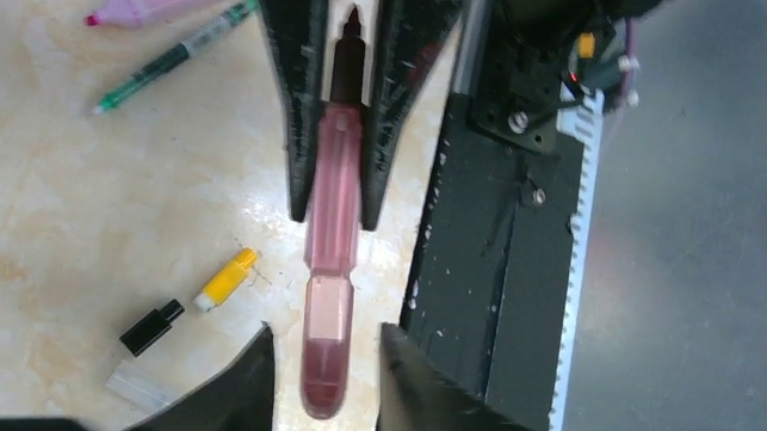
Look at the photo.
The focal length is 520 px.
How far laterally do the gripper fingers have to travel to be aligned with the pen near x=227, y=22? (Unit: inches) My estimate is 2.4 inches left.
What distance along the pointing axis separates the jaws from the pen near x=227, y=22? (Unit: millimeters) Looks like 215 millimeters.
